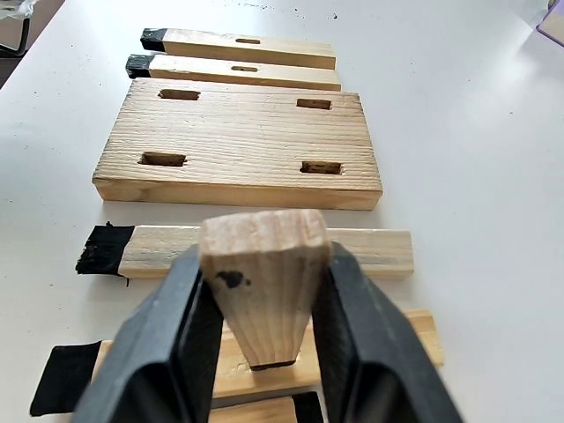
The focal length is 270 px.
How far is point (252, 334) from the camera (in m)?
0.093
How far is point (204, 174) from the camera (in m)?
0.197
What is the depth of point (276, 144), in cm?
22.2
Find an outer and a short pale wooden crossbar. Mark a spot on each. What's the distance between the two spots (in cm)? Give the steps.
Outer: at (242, 42), depth ≈ 31.9 cm
Short pale wooden crossbar: at (261, 265), depth ≈ 6.6 cm
Difference in the image plane ≈ 23.2 cm
Depth difference = 31.9 - 6.6 = 25.3 cm
Total distance = √(difference in the image plane² + depth difference²) = √(23.2² + 25.3²) = 34.3 cm
